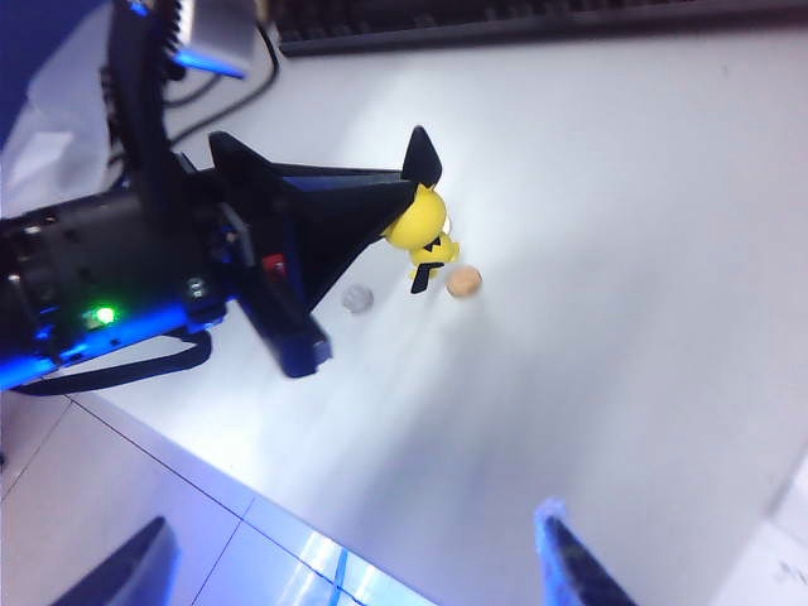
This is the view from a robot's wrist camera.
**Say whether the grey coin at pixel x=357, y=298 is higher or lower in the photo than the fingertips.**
Higher.

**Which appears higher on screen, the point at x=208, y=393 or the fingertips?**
The point at x=208, y=393.

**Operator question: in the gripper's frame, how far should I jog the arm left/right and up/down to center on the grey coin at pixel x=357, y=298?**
0.028 m left, 0.095 m down.

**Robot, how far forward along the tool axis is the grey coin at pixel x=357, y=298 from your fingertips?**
Approx. 0.229 m.

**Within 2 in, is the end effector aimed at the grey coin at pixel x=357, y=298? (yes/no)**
No.

